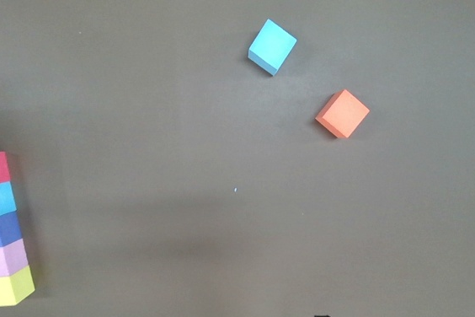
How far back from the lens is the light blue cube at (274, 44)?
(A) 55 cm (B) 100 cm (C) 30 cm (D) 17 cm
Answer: A
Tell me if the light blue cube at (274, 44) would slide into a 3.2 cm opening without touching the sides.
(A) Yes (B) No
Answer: B
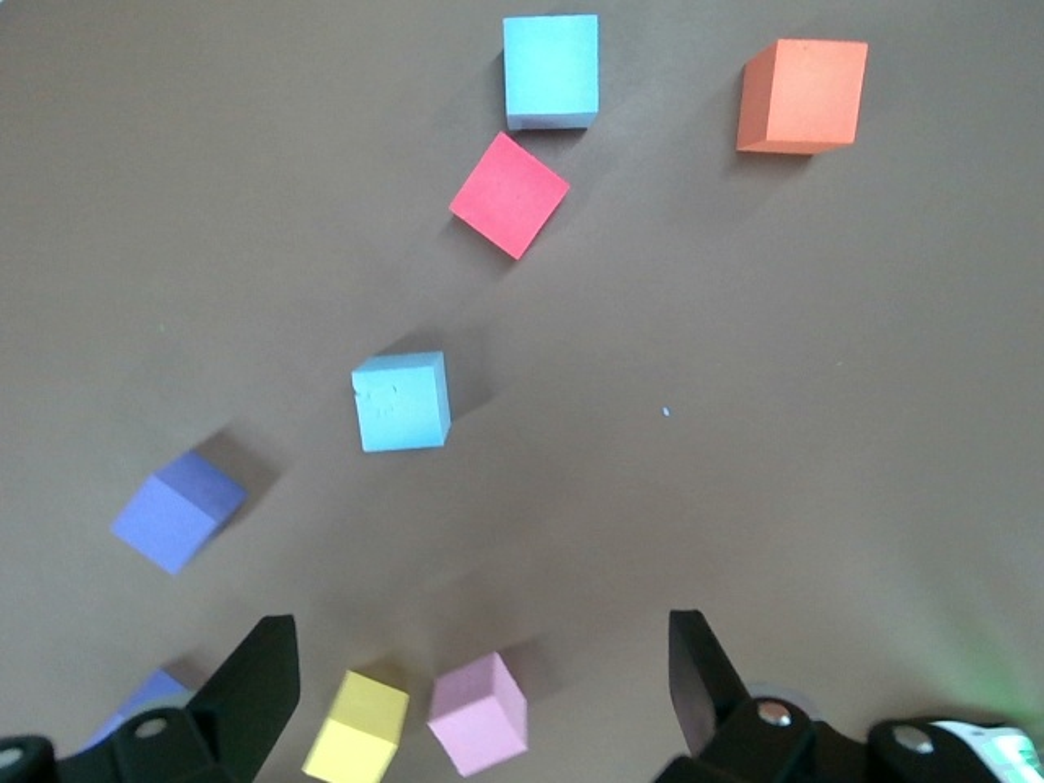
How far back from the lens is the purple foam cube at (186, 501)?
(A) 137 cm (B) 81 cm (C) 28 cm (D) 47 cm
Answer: D
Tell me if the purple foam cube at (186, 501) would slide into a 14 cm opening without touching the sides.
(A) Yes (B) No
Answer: A
